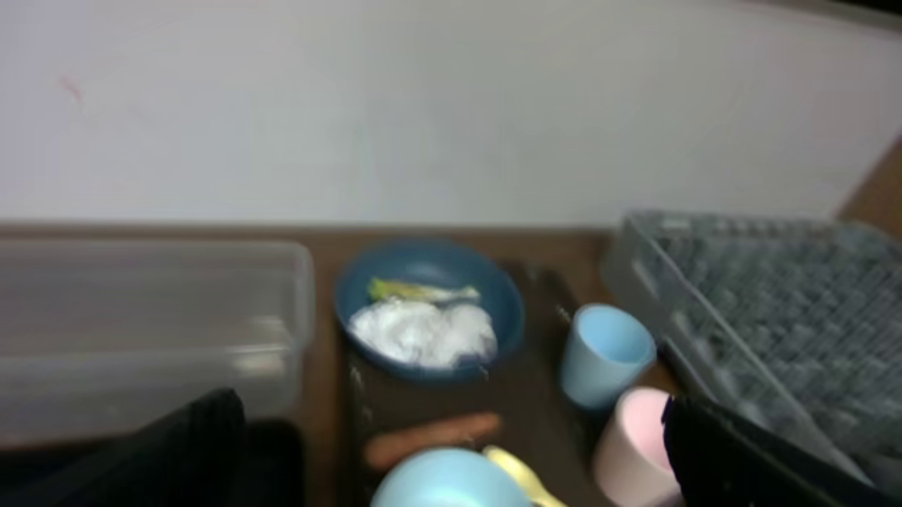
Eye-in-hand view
If the camera image were accidentally flipped horizontally once, which side of the gripper would the light blue plastic cup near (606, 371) be on, right or left?
A. right
B. left
Answer: B.
Dragging the light blue plastic cup to the left in the image: away from the centre or toward the centre?
A. toward the centre
B. away from the centre
Answer: A.
